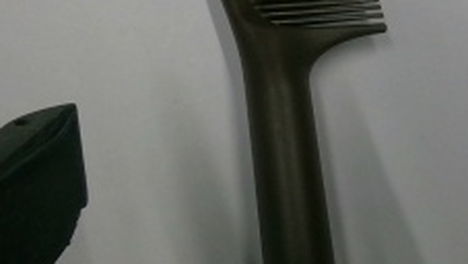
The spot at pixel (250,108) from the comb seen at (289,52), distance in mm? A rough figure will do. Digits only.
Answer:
20
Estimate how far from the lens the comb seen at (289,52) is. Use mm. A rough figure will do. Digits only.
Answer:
129
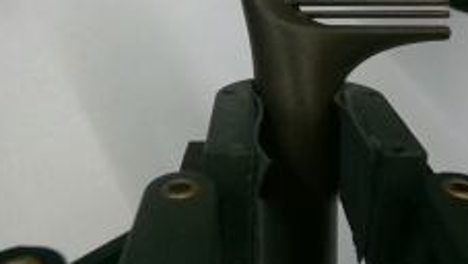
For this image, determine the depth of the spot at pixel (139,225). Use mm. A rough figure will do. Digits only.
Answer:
64
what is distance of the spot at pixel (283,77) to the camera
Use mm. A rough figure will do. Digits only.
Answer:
94
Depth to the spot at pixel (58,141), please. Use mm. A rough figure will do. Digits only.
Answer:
204
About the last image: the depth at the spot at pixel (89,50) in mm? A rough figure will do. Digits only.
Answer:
223
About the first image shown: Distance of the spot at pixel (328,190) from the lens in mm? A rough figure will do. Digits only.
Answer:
135
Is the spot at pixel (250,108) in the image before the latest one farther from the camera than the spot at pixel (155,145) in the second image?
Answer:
no
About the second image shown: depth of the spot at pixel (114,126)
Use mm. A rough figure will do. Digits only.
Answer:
206
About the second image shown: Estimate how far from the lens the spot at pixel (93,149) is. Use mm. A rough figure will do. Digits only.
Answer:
202
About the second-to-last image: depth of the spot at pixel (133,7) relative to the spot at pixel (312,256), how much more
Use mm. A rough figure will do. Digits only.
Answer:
29
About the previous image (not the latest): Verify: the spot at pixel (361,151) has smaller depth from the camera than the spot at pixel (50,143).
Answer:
no
